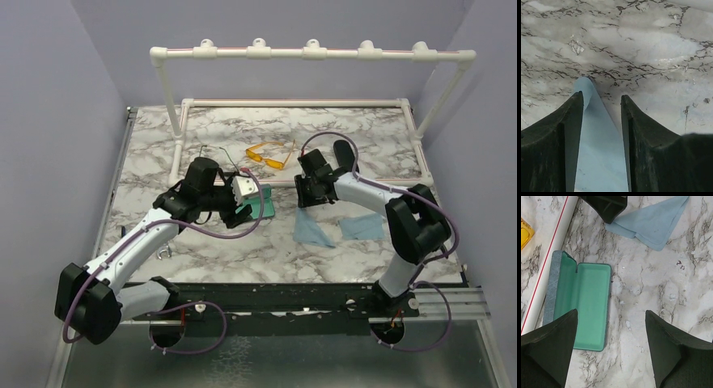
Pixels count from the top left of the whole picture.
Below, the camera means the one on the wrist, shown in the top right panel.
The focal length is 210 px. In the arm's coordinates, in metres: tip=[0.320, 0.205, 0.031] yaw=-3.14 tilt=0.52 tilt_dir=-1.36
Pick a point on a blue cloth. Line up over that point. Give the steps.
Blue cloth: pixel (597, 155)
Going straight down, the gripper lands at: (604, 88)
Error right in the picture: about -0.009 m
Error up in the picture: about -0.071 m
Picture right, in the arm's axes = (cos(yaw), sin(yaw)) = (cos(-3.14), sin(-3.14)) = (-1.000, -0.002)
Picture up, in the arm's axes = (-sin(yaw), cos(yaw)) = (0.002, -1.000)
Move = error right * picture right + error up * picture up = -0.009 * (-1.000, -0.002) + (-0.071) * (0.002, -1.000) = (0.009, 0.071) m
Goal = tip + move = (0.320, 0.205) + (0.009, 0.071) = (0.329, 0.276) m
Length of the move = sqrt(0.009^2 + 0.071^2) = 0.072 m
Lined up before moving (within 0.02 m)? 0.072 >= 0.02, so no
